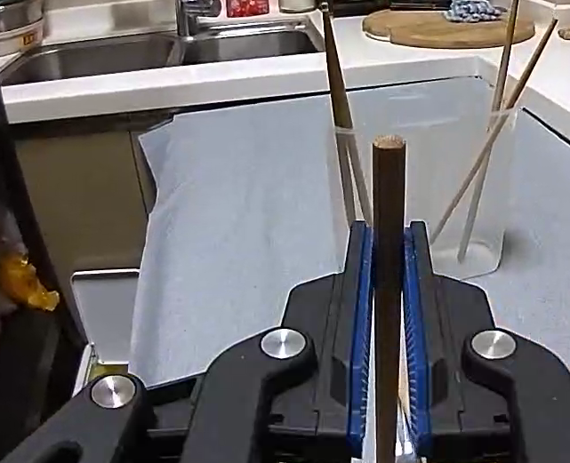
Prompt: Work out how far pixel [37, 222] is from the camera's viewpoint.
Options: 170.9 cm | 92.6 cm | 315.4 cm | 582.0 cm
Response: 92.6 cm

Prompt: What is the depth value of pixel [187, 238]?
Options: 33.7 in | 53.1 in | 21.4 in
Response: 21.4 in

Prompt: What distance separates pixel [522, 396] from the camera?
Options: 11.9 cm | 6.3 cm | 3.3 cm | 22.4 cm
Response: 6.3 cm

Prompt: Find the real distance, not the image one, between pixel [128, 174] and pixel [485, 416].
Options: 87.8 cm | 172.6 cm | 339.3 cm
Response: 87.8 cm

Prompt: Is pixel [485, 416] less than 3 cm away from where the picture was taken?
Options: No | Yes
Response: No

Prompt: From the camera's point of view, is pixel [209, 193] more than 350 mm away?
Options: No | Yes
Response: Yes

